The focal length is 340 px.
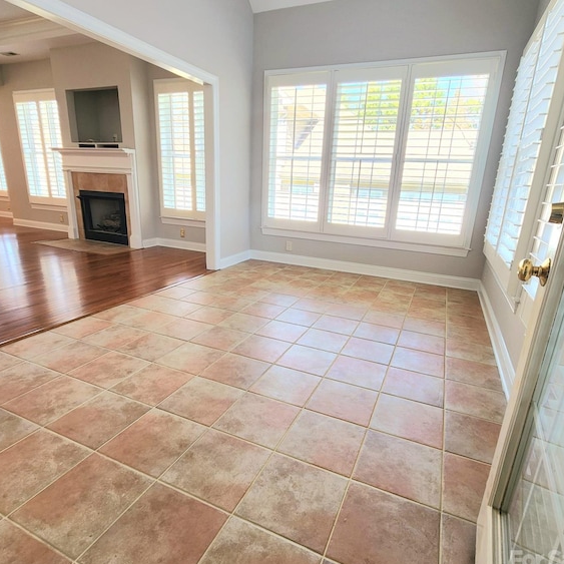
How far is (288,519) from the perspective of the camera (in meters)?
1.19

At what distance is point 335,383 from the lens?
204 cm

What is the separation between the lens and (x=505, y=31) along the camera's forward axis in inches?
130

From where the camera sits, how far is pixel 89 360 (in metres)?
2.21

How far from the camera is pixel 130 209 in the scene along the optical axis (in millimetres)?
5434

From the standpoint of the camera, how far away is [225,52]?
395cm

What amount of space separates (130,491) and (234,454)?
414 mm

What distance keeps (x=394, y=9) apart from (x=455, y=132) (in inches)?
58.5

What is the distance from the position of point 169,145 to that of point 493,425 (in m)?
5.30

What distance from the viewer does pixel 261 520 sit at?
1.19 metres

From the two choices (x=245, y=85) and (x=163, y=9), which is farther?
(x=245, y=85)

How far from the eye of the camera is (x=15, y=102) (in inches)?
252

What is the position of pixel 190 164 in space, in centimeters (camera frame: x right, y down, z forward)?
(-135, -174, 517)

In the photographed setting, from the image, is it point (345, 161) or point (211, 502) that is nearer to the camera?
point (211, 502)

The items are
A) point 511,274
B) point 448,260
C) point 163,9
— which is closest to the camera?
point 511,274

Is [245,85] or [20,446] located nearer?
[20,446]

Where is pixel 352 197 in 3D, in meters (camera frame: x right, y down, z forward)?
(0.89, -1.05, 4.28)

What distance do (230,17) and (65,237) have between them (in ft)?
14.4

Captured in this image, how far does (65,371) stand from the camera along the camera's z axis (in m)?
2.08

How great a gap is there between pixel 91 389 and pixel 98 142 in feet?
16.4

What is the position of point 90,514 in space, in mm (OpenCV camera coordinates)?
(-672, 820, 1206)

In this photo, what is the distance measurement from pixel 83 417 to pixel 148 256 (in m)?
3.63

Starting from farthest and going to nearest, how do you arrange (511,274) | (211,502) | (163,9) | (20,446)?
1. (163,9)
2. (511,274)
3. (20,446)
4. (211,502)
